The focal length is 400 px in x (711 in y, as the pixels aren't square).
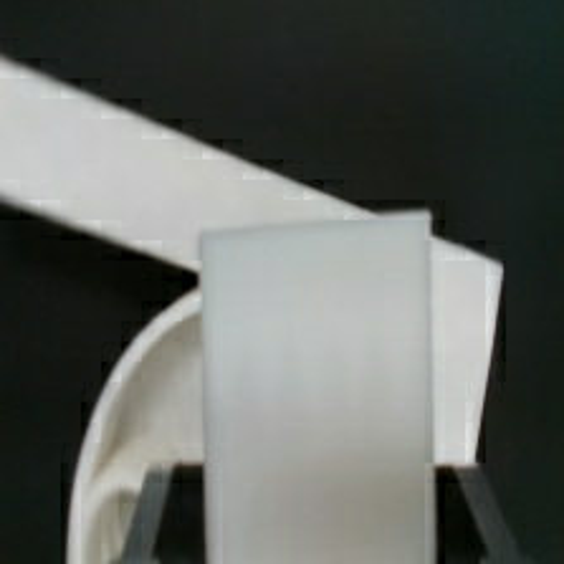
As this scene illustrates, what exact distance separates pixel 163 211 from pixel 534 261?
0.448 ft

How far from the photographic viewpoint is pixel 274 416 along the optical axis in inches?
2.61

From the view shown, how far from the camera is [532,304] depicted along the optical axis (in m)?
0.15

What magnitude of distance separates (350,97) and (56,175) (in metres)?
0.10

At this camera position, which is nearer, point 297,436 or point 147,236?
point 297,436

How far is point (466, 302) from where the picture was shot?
123mm

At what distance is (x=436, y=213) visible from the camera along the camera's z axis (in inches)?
5.88

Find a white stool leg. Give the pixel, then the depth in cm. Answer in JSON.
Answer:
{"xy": [317, 378], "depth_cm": 6.6}

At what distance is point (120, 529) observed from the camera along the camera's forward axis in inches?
5.65

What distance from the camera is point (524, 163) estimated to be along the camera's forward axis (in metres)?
0.15

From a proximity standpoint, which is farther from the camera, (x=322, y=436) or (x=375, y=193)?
(x=375, y=193)

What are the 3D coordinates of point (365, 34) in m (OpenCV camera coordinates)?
(0.030, -0.050, 0.142)

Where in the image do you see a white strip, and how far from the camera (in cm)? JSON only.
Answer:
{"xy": [153, 150], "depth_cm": 11.5}

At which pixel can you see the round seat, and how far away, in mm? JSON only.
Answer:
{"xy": [127, 428], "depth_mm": 141}

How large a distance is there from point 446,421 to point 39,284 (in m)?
0.14

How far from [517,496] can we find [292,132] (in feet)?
0.40

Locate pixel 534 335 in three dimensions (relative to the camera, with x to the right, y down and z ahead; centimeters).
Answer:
(9.9, 1.2, 15.5)

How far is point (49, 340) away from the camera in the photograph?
0.15 meters

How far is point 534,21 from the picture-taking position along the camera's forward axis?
0.471 ft

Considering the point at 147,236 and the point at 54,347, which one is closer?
the point at 147,236
